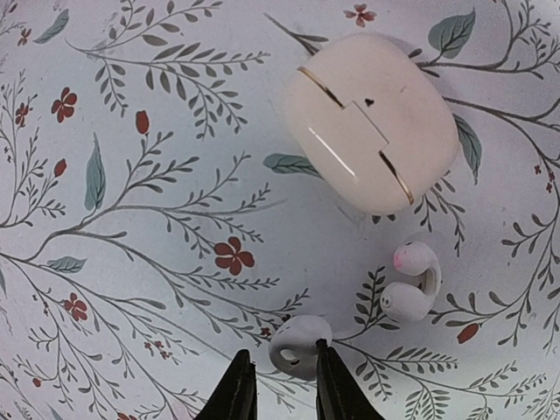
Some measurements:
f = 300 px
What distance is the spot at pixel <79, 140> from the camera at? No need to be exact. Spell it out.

one hundred seven millimetres

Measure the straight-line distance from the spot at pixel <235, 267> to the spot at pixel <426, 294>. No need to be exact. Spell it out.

seventy millimetres

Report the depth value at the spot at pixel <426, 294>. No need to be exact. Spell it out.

ninety-six millimetres

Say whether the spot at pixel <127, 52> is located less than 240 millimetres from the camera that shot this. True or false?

true

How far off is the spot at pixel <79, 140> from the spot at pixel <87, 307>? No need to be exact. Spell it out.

seventy-six millimetres

